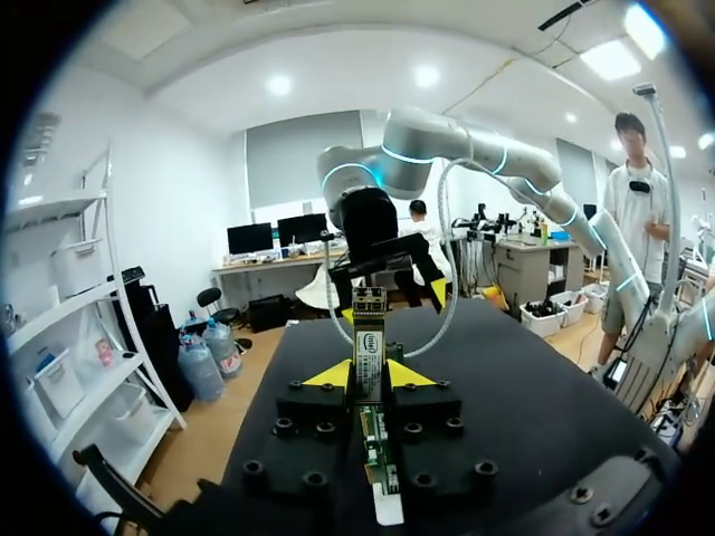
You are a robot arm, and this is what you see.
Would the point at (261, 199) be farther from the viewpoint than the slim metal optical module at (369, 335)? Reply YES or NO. YES
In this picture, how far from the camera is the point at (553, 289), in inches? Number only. 73.9
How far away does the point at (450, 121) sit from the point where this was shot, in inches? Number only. 13.3
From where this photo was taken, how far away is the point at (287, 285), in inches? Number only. 119.6
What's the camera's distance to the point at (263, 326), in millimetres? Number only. 2480
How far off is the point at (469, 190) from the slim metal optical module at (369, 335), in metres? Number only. 3.376
